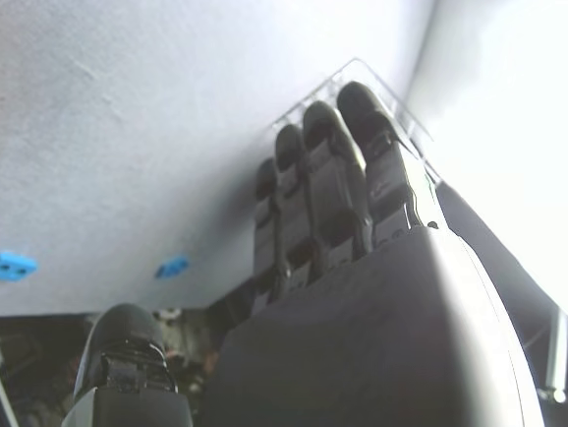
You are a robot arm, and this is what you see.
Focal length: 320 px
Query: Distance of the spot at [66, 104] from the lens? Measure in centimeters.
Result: 21.7
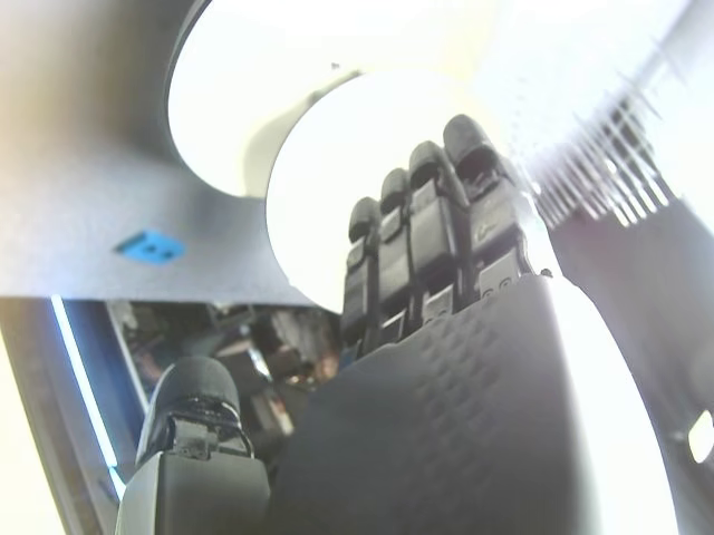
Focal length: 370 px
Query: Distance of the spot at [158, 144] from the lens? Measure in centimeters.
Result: 20.4
